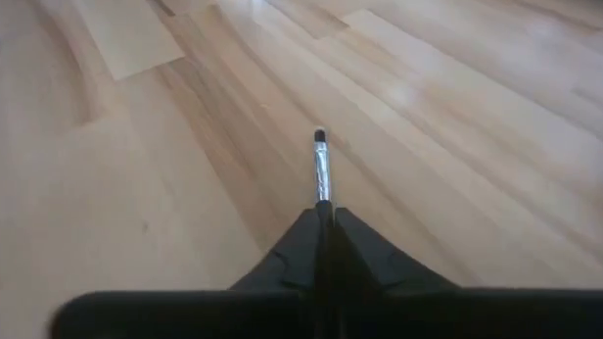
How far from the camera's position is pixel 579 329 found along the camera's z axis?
0.119ft

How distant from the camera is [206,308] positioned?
0.113ft

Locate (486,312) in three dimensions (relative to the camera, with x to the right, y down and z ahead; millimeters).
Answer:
(21, 16, 36)

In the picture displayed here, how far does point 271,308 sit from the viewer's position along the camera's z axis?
3.4cm

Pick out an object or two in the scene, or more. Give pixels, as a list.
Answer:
- makeup brush (322, 169)

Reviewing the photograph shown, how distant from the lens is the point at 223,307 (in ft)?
0.11

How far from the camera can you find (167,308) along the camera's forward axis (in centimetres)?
3.4

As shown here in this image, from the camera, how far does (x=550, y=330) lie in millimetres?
36

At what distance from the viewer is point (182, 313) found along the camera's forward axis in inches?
1.35

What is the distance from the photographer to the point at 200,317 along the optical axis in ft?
0.11
